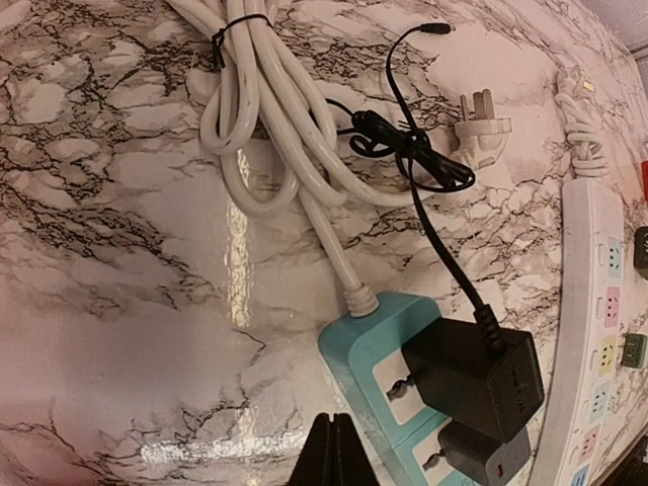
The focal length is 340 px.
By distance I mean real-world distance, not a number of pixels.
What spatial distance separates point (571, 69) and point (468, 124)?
0.199m

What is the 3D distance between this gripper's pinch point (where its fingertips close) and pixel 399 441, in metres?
0.059

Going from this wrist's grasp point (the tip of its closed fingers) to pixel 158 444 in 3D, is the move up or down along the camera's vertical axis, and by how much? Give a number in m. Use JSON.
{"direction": "down", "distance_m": 0.034}

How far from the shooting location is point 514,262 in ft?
0.681

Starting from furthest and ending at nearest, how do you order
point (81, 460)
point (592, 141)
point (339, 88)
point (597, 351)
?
point (592, 141) → point (597, 351) → point (339, 88) → point (81, 460)

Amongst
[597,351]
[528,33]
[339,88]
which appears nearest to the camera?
[339,88]

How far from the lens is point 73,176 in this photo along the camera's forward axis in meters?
0.116

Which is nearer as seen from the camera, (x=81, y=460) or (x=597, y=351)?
(x=81, y=460)

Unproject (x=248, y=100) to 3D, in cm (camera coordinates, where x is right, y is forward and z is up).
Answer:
(-3.0, 11.3, 5.4)

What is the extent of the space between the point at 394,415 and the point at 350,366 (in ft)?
0.107

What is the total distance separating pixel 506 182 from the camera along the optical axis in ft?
0.685

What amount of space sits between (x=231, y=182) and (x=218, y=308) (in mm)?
53

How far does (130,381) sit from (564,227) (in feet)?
0.999

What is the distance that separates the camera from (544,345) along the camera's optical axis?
220mm

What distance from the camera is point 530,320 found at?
0.213m

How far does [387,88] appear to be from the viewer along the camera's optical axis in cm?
17.6

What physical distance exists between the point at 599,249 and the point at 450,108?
16.0 cm

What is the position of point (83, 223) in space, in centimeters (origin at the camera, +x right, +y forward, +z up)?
(-10.4, 11.8, 1.1)

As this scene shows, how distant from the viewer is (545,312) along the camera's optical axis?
22.1 centimetres

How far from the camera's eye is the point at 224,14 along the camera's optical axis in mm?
126

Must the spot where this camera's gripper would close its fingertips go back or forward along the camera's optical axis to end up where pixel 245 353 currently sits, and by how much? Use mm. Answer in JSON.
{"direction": "forward", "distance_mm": 48}

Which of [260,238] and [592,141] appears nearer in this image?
[260,238]

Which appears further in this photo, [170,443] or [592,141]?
[592,141]

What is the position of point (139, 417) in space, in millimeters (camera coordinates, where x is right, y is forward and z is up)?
(-83, 121, -73)

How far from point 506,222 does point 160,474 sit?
24.6cm

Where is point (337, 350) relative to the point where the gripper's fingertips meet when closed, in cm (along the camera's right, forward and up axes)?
(0.2, 4.3, 1.2)

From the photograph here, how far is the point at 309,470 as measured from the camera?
0.064m
